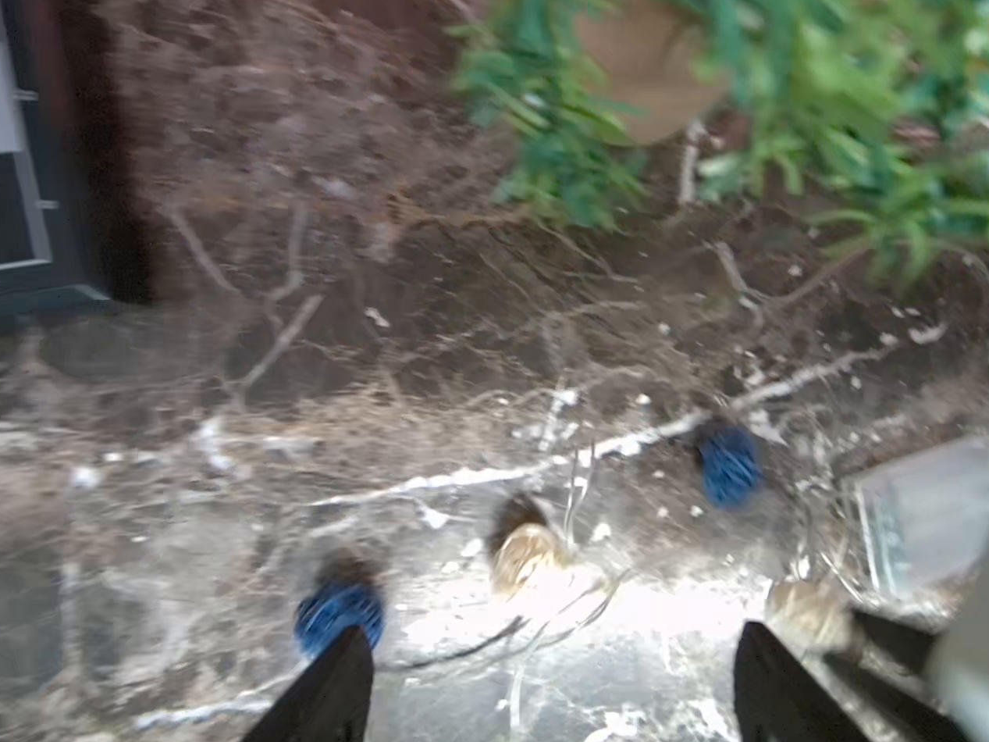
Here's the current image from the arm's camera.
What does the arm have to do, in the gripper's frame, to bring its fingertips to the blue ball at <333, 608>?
left: 8.2cm / down: 8.3cm / forward: 7.5cm
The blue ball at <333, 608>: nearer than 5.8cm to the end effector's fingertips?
no
